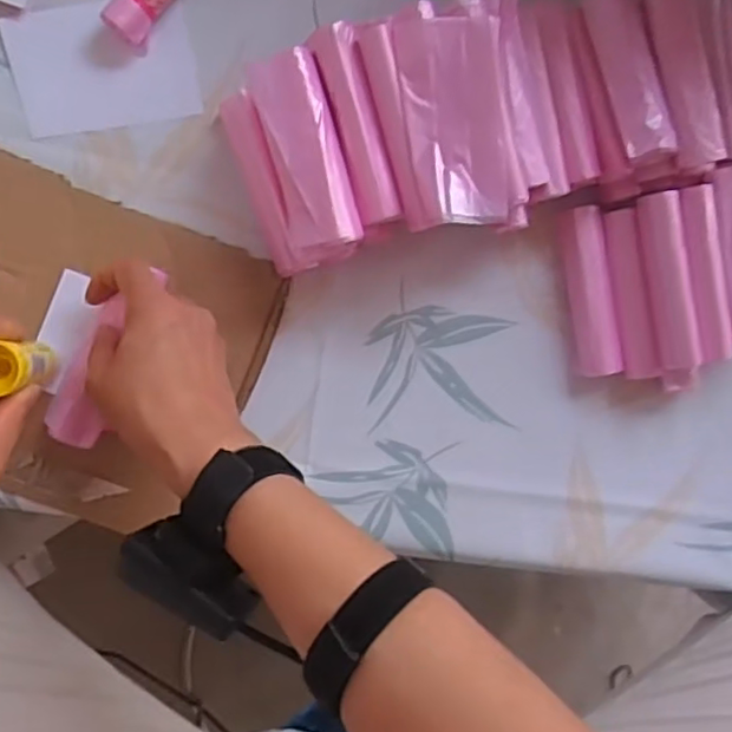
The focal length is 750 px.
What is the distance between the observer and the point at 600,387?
55.6cm

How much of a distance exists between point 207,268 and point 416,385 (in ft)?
0.55

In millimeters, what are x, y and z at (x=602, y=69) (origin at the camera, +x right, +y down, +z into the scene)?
(157, -197, 491)

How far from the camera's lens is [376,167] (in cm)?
45.1

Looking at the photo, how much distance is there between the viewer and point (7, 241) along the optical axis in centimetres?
47.3

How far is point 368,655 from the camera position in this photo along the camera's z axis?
30.7 centimetres

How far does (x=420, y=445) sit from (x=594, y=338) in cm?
14.6

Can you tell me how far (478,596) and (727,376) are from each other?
1.874 feet

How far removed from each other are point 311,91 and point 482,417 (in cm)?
25.3

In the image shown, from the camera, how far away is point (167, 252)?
496 millimetres

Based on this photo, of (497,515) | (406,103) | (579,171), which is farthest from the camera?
(497,515)

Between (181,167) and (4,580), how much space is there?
301mm

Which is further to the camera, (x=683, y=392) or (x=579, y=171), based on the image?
(x=683, y=392)

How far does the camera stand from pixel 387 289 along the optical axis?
52.3 cm

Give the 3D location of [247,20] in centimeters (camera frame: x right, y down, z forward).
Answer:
(-8.1, -23.7, 50.4)

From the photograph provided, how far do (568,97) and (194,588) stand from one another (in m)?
0.38

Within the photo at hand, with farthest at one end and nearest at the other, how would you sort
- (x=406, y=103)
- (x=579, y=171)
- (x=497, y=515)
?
(x=497, y=515), (x=579, y=171), (x=406, y=103)

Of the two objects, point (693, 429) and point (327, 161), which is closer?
point (327, 161)

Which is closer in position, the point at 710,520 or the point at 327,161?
the point at 327,161

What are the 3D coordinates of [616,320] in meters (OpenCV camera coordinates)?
(0.181, -0.033, 0.541)

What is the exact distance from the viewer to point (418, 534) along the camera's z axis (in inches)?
20.92

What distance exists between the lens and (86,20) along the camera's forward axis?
0.48 m

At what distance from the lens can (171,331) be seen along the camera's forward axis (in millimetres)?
401
